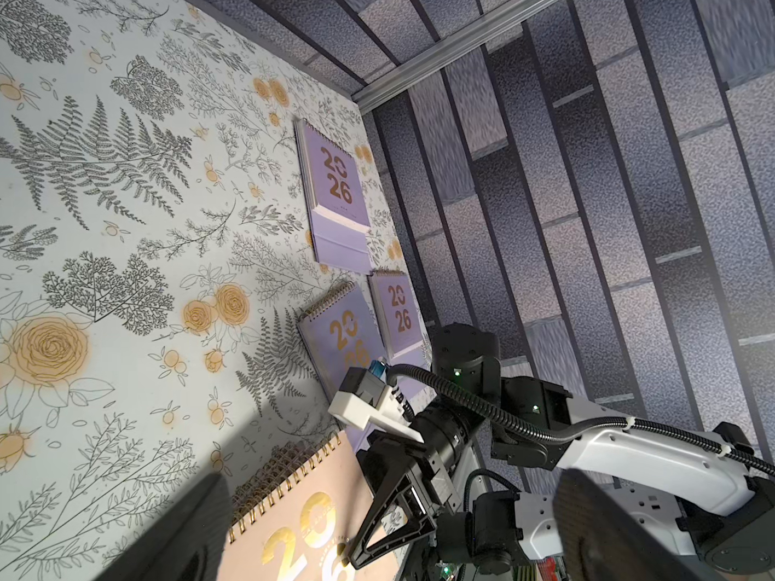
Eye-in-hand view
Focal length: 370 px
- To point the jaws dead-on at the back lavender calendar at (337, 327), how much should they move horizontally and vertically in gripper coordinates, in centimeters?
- left: 7 centimetres, down: 19 centimetres
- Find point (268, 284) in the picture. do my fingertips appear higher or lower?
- lower
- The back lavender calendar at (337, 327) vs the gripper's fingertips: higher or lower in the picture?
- higher
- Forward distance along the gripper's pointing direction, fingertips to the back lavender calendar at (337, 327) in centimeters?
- approx. 35 centimetres
